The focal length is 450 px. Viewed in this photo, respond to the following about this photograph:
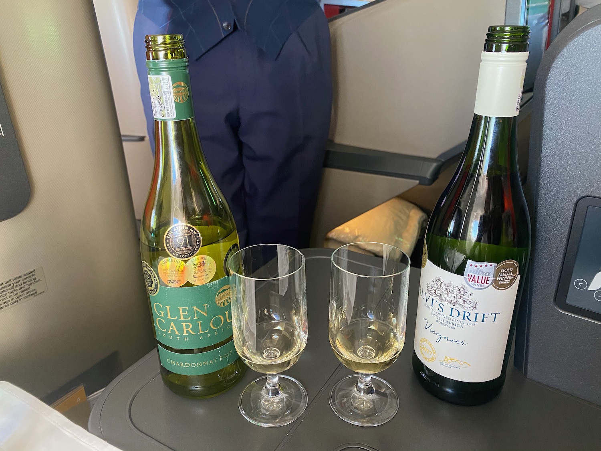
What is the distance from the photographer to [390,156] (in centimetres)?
88

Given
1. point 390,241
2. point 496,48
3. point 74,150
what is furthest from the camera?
point 390,241

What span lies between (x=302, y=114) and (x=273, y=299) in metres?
0.48

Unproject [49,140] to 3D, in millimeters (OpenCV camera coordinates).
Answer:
(-271, -92, 486)

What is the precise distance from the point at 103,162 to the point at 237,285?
27 cm

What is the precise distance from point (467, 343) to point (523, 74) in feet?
0.76

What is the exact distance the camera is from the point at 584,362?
430 millimetres

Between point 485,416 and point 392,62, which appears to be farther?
point 392,62

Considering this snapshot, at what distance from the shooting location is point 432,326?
42cm

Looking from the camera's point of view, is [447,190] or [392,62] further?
[392,62]

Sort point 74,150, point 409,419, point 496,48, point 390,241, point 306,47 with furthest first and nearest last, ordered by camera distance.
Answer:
point 390,241, point 306,47, point 74,150, point 409,419, point 496,48

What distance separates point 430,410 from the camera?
0.43 metres

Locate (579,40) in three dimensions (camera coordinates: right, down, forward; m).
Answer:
(0.21, -0.14, 0.34)

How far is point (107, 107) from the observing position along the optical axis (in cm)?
54

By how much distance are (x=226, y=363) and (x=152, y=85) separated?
10.8 inches

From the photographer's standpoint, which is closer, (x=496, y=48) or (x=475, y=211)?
(x=496, y=48)

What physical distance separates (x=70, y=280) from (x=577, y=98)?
0.55m

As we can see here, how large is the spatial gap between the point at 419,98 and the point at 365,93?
0.11m

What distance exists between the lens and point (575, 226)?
393 millimetres

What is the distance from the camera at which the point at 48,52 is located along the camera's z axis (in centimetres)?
47

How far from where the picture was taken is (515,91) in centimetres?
34

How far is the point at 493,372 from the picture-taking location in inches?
16.6

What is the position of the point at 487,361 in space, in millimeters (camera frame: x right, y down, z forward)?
(171, 124, 411)
